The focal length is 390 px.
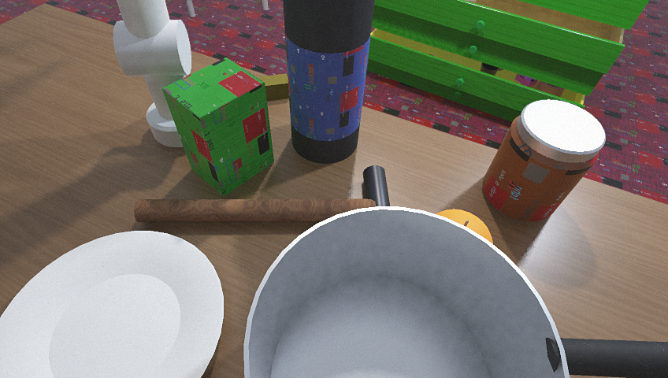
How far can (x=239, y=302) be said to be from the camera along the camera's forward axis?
1.219 ft

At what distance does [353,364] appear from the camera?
0.336 m

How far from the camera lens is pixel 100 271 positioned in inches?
14.86

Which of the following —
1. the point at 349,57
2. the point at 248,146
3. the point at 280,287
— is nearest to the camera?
the point at 280,287

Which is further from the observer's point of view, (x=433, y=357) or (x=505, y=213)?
(x=505, y=213)

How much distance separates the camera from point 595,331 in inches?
14.44

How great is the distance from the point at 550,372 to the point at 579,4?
1.340 metres

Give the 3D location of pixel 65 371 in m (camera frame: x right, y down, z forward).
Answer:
(-0.225, 0.153, 0.324)

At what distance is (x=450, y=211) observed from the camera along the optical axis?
0.376 m

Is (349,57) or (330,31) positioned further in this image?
(349,57)

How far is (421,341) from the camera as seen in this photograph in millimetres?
351

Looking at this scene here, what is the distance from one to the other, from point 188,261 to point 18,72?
459 millimetres

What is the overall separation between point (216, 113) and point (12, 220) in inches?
10.41

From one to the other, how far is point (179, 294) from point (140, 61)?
0.801 ft

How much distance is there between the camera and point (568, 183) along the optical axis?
0.388 metres

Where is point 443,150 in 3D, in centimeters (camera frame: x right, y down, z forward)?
(14.4, -5.1, 51.2)

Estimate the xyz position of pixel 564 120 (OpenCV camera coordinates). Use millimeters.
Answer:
(229, -68, 385)

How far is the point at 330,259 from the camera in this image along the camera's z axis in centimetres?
34.1

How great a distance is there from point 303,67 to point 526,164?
0.244m

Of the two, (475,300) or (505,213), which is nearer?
(475,300)

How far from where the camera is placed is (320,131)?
44.6cm

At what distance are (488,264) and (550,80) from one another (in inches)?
51.63

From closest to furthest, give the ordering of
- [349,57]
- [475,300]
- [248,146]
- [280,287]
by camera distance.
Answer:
1. [280,287]
2. [475,300]
3. [349,57]
4. [248,146]
